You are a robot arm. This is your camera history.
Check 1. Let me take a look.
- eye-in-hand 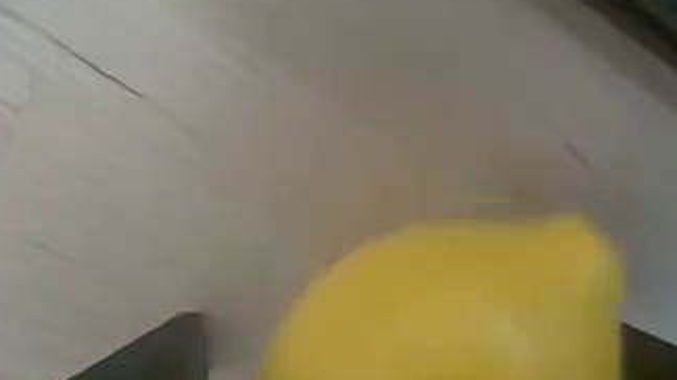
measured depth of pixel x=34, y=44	10.5 centimetres
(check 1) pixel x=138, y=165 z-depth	10.8 centimetres
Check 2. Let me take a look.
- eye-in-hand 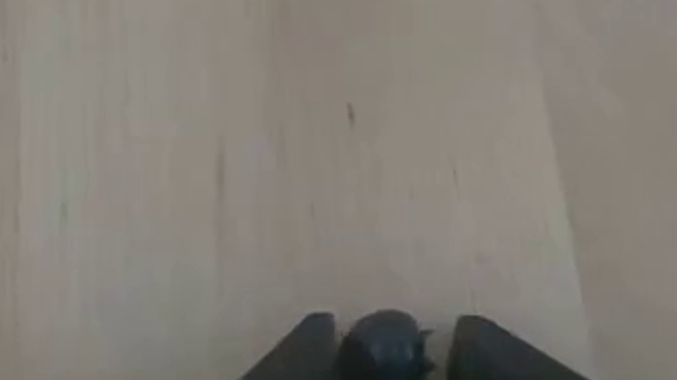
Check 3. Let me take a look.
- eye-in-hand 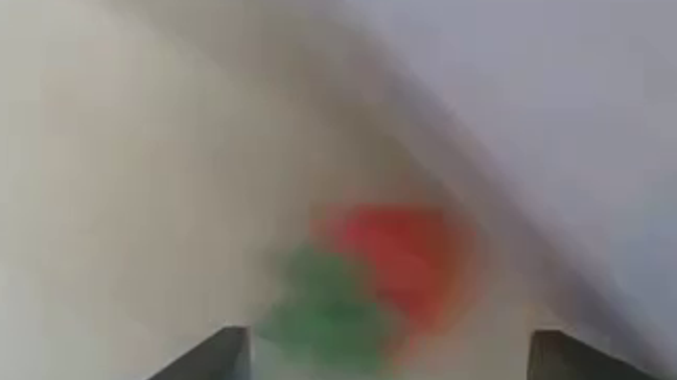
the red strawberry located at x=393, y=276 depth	11.3 centimetres
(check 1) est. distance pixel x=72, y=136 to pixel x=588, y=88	8.1 centimetres
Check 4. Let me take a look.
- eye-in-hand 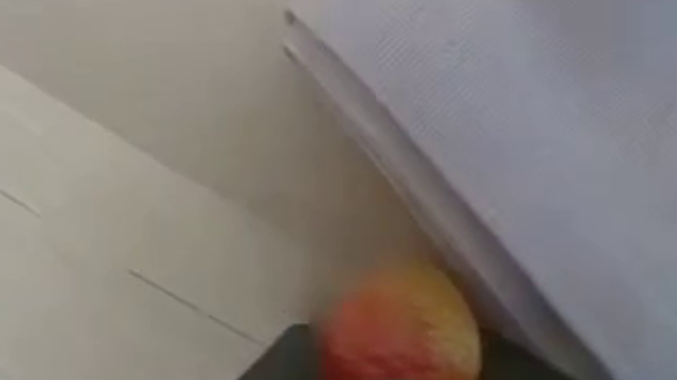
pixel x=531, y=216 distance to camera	8.1 centimetres
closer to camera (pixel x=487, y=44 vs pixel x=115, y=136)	pixel x=487, y=44
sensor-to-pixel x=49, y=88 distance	10.7 centimetres
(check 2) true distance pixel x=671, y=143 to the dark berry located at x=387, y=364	6.3 centimetres
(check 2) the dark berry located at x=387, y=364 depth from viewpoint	9.9 centimetres
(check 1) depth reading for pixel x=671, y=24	9.7 centimetres
